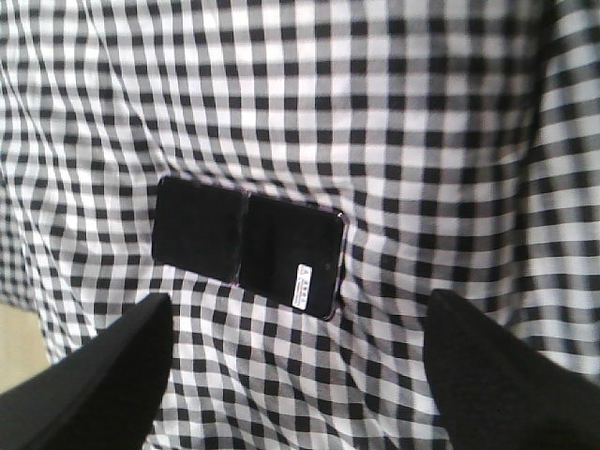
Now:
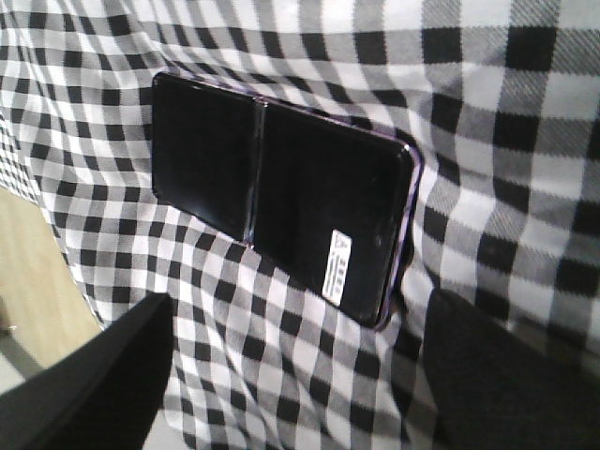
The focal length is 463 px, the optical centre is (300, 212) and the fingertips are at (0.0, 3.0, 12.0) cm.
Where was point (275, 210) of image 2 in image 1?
[256, 258]
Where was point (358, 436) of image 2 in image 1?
[321, 387]
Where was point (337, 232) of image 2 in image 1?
[302, 265]
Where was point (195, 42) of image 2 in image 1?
[206, 158]
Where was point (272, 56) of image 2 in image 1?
[265, 169]
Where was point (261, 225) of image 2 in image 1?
[245, 269]
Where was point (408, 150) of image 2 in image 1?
[340, 216]
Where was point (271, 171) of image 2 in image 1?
[253, 234]
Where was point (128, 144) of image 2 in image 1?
[136, 223]
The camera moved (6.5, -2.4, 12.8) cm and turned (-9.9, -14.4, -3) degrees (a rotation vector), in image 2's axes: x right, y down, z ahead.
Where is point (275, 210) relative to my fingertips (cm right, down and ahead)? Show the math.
In image 1: (256, 258)
Lens distortion: small
Corrected for the turn = (256, 258) rotated by (9.9, 14.4, 3) degrees = (373, 178)
Parallax in x = 373 - 275 = 98 px
Pixels from centre = 373 - 300 = 73 px
Depth = (focal length * move right - pixels from centre * move ahead) / parallax = (463 * 6.5 - 73 * 12.8) / 98 = (3009.5 - 934.4) / 98 = 2075.1 / 98 = 21.2 cm
Right of the camera = (x - centre x) * depth / focal length = (275 - 300) * 21.2 / 463 = -1.1 cm
Down from the camera = (y - centre y) * depth / focal length = (210 - 212) * 21.2 / 463 = -0.1 cm
Offset = (right, down, depth) - fingertips = (-1.1, -0.1, 21.2) - (0.0, 3.0, 12.0) = (-1.1, -3.1, 9.2) cm
Between the fingers? no
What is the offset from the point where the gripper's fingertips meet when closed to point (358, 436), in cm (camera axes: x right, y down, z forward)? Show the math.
In image 1: (321, 387)
Lens distortion: small
Corrected for the turn = (321, 387) rotated by (9.9, 14.4, 3) degrees = (430, 309)
Parallax in y = 309 - 436 = -127 px
Pixels from centre = 309 - 212 = 97 px
Depth = (focal length * move down - pixels from centre * move ahead) / parallax = (463 * (-2.4) - 97 * 12.8) / (-127) = (-1111.2 - 1241.6) / (-127) = -2352.8 / (-127) = 18.5 cm
Right of the camera ~ 2.3 cm
Down from the camera ~ 8.8 cm
Offset = (right, down, depth) - fingertips = (2.3, 8.8, 18.5) - (0.0, 3.0, 12.0) = (2.3, 5.8, 6.5) cm
Between the fingers? no
